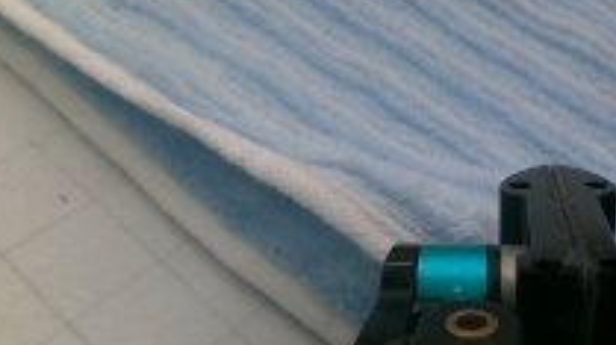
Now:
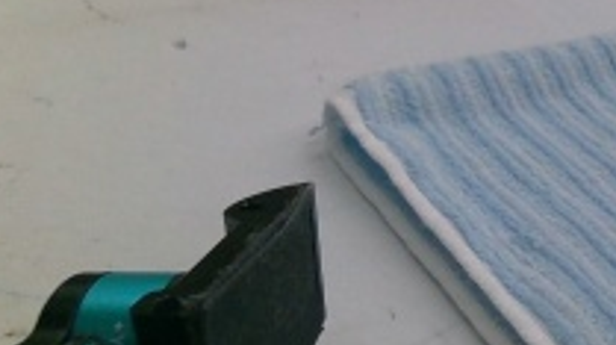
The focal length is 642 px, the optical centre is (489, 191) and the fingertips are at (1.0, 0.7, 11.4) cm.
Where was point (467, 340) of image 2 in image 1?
[68, 142]
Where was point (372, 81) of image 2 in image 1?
out of view
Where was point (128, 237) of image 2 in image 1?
out of view
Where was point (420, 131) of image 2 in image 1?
out of view
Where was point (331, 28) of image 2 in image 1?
out of view
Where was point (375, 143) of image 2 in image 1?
out of view
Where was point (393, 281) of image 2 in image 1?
out of view
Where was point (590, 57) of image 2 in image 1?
out of view
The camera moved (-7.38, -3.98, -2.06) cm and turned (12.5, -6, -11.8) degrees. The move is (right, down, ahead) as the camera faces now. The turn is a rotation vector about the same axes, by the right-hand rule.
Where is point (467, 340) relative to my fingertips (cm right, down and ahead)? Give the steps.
In image 1: (68, 142)
Lens distortion: small
Without the rotation = (68, 142) rotated by (-12.5, 6, 11.8) degrees = (164, 207)
Parallax in x = 164 - 467 = -303 px
Pixels from centre = 164 - 489 = -325 px
Depth = (focal length * move right - pixels from centre * move ahead) / parallax = (642 * (-7.38) - (-325) * (-2.06)) / (-303) = (-4737.96 - 669.5) / (-303) = -5407.46 / (-303) = 17.8 cm
Right of the camera = (x - centre x) * depth / focal length = (467 - 489) * 17.8 / 642 = -0.6 cm
Down from the camera = (y - centre y) * depth / focal length = (340 - 191) * 17.8 / 642 = 4.1 cm
From the fingertips = (right, down, depth) - fingertips = (-0.6, 4.1, 17.8) - (1.0, 0.7, 11.4) = (-1.6, 3.4, 6.4) cm
Between the fingers? no
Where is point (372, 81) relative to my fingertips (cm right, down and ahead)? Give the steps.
In image 1: out of view, so can't triangulate
Depth ≈ 24.0 cm
Right of the camera = (x - centre x) * depth / focal length = (372 - 489) * 24.0 / 642 = -4.4 cm
Down from the camera = (y - centre y) * depth / focal length = (81 - 191) * 24.0 / 642 = -4.1 cm
From the fingertips = (right, down, depth) - fingertips = (-4.4, -4.1, 24.0) - (1.0, 0.7, 11.4) = (-5.4, -4.8, 12.6) cm
Between the fingers? no
